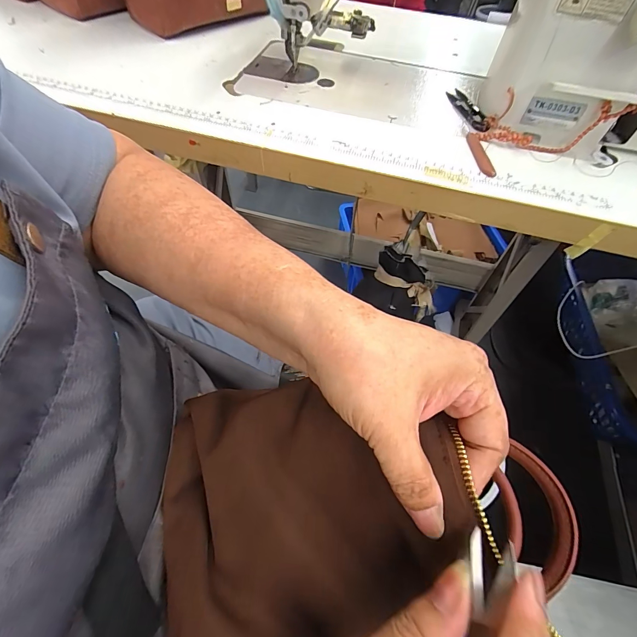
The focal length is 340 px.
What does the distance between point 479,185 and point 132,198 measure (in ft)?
1.084

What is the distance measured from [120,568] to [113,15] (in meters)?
0.734

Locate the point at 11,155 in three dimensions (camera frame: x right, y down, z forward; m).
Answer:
(-0.149, -0.079, 0.167)

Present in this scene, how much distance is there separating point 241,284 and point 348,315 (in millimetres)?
63

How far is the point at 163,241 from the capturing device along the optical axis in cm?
21.2

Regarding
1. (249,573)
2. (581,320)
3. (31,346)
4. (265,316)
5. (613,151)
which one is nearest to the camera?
(31,346)

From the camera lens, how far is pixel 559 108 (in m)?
0.384

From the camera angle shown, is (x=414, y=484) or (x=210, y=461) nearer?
(x=414, y=484)

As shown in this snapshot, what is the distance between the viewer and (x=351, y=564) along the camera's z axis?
0.624ft

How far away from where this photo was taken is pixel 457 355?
161 millimetres

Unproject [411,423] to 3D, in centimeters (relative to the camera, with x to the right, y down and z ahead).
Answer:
(4.2, 4.8, 15.6)

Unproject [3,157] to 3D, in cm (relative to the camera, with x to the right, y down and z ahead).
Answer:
(-15.1, -7.7, 16.5)

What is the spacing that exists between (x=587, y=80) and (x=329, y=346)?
16.85 inches

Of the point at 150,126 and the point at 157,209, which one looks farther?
the point at 150,126

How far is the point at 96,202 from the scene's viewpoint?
22.6 centimetres

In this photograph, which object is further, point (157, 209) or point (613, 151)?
point (613, 151)

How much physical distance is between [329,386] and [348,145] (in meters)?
0.324

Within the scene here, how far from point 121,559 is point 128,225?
20.7 cm

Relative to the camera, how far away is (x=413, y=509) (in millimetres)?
162

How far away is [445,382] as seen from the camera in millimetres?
160

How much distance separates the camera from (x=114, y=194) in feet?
0.734

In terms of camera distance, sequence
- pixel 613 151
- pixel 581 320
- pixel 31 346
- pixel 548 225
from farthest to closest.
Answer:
pixel 581 320, pixel 613 151, pixel 548 225, pixel 31 346

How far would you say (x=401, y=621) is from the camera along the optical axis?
14.1 cm
